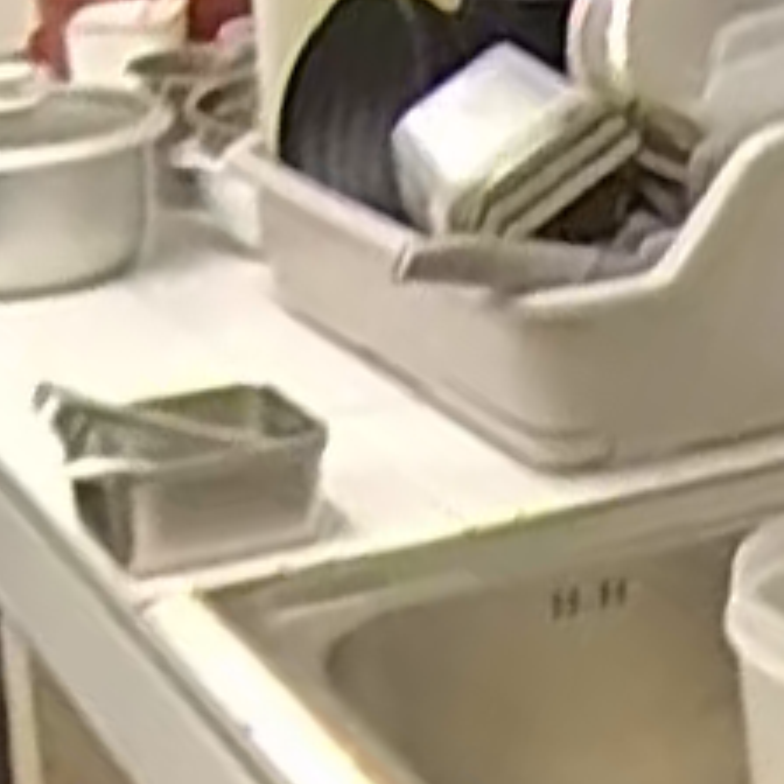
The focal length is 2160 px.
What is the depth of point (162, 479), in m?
1.121
